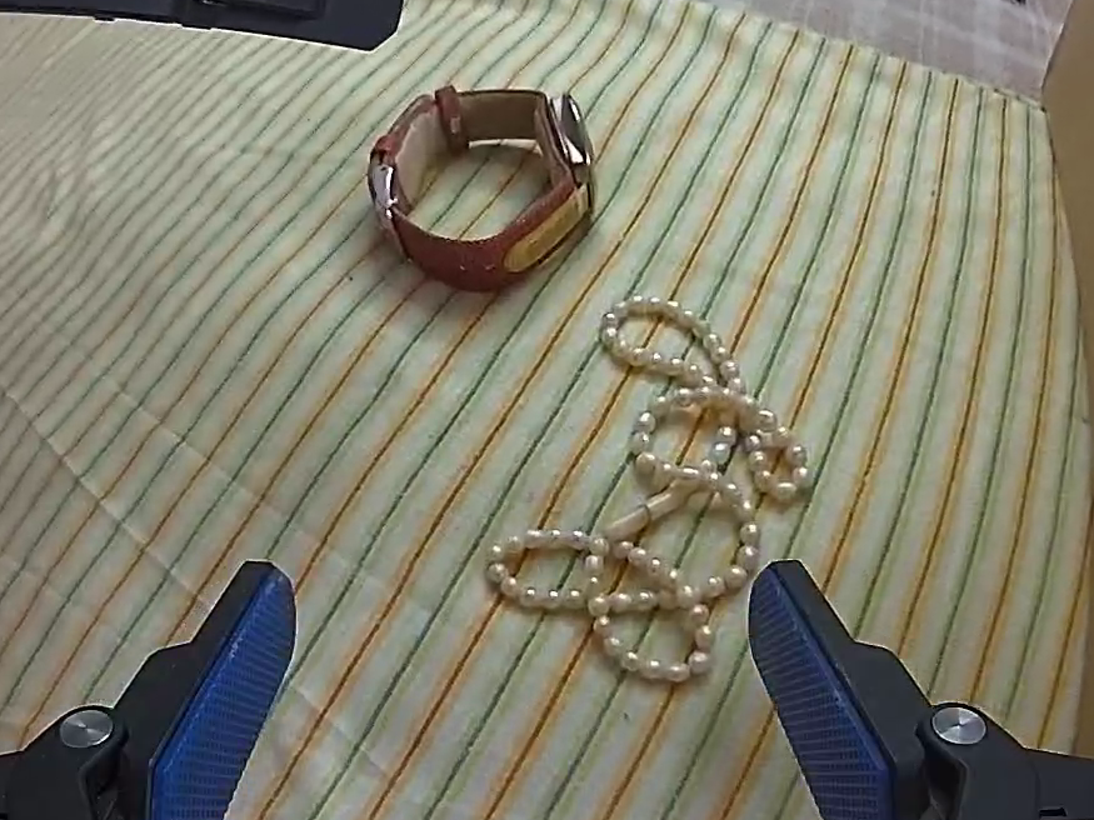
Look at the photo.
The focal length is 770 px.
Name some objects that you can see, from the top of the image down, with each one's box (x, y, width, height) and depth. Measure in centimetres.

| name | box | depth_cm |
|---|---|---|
| brown leather watch | [369, 88, 225, 203] | 20.0 |
| pearl necklace | [486, 296, 325, 388] | 14.8 |

